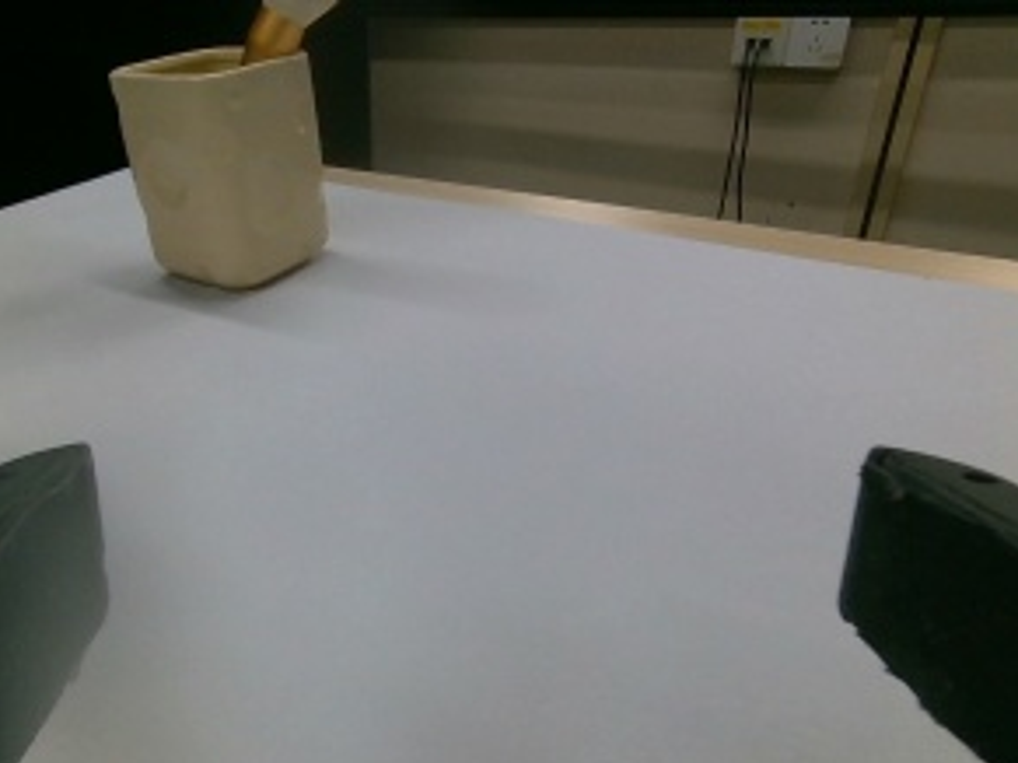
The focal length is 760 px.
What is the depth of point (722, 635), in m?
0.193
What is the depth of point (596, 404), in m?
0.288
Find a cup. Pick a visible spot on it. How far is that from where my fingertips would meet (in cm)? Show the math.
Where the fingertips would meet: at (460, 463), depth ≈ 11.2 cm
Cup: at (218, 127), depth ≈ 35.5 cm
Ahead = object depth - fingertip depth = 35.5 - 11.2 = 24.3 cm
Right of the fingertips ≈ -9.4 cm
Down from the fingertips ≈ -14.3 cm
Total distance = sqrt(ahead^2 + right^2 + down^2) = sqrt(24.3^2 + (-9.4)^2 + (-14.3)^2) = 29.7 cm
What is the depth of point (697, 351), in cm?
31.7
